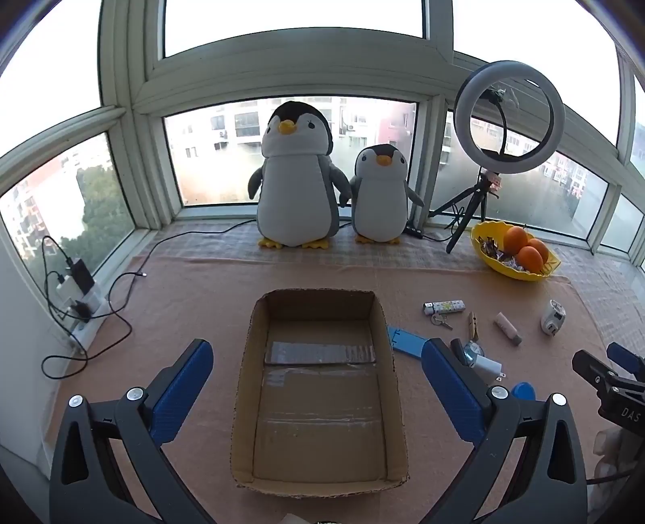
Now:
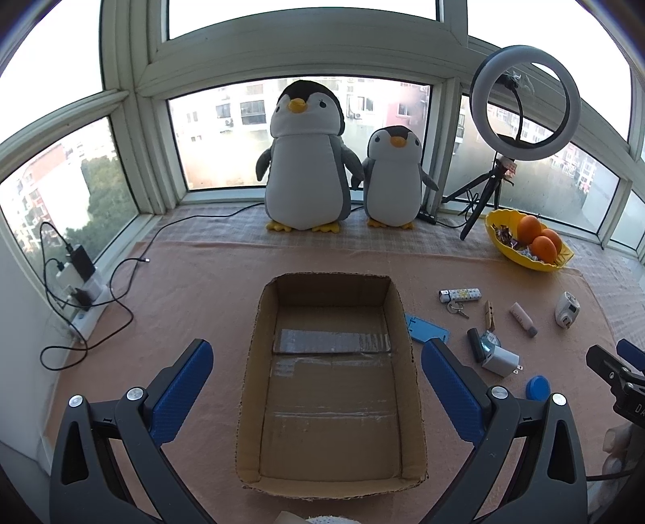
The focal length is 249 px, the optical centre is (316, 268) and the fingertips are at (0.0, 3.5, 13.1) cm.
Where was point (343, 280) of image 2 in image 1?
[330, 295]
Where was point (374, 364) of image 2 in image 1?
[359, 374]
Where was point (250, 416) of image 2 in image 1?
[243, 421]
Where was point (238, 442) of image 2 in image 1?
[232, 445]
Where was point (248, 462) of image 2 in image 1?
[242, 463]
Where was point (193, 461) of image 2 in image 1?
[191, 464]
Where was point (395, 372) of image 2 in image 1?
[379, 381]
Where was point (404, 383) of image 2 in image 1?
[387, 391]
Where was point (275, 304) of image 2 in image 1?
[266, 318]
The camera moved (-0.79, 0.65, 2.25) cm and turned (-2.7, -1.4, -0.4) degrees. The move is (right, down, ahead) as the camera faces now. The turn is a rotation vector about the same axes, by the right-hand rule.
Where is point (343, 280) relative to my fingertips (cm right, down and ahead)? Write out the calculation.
In image 1: (330, 295)
Lens distortion: small
Without the rotation = (330, 295) rotated by (2.7, 1.4, 0.4) degrees = (336, 283)
Shift in x = 336 - 343 = -7 px, too small to triangulate
Estimated depth ≈ 33.0 cm
Right of the camera = (x - centre x) · depth / focal length = (343 - 316) · 33.0 / 249 = 3.6 cm
Down from the camera = (y - centre y) · depth / focal length = (280 - 268) · 33.0 / 249 = 1.6 cm
From the fingertips = (right, down, depth) - fingertips = (3.6, 1.6, 33.0) - (0.0, 3.5, 13.1) = (3.6, -1.9, 19.9) cm
Between the fingers? no
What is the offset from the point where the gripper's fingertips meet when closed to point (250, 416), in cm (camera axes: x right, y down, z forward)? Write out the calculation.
In image 1: (243, 421)
Lens distortion: too large to triangulate
Estimated depth ≈ 21.3 cm
Right of the camera ≈ -6.7 cm
Down from the camera ≈ 14.9 cm
From the fingertips = (right, down, depth) - fingertips = (-6.7, 14.9, 21.3) - (0.0, 3.5, 13.1) = (-6.7, 11.4, 8.2) cm
Between the fingers? no
